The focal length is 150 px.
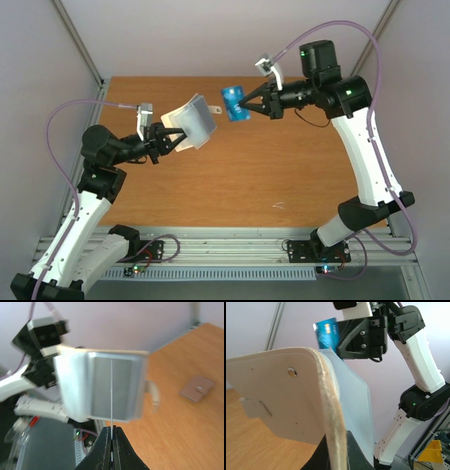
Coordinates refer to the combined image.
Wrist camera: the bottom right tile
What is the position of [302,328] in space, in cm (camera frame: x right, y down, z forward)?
(-19.3, -31.4, 79.7)

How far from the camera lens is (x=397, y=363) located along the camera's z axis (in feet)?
2.370

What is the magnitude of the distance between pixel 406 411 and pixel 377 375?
1.145 feet

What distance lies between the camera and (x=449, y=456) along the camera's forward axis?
1.020m

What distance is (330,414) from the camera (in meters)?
0.077

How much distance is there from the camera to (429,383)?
378 millimetres

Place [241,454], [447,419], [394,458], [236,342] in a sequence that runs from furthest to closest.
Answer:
[394,458] > [447,419] > [236,342] > [241,454]

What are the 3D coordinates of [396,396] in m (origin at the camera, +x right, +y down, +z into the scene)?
(0.306, 0.054, 0.765)

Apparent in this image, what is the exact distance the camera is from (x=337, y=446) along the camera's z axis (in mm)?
70

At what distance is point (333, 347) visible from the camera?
0.195m

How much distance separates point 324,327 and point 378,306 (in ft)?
0.571

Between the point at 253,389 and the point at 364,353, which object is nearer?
the point at 253,389

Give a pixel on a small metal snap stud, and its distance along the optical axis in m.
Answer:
[293, 372], 0.108 m

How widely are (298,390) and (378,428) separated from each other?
2.611 feet

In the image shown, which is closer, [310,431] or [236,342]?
[310,431]

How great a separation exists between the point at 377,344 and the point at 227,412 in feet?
2.143

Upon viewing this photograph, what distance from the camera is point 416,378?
39.4 centimetres

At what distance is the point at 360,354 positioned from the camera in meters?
0.237
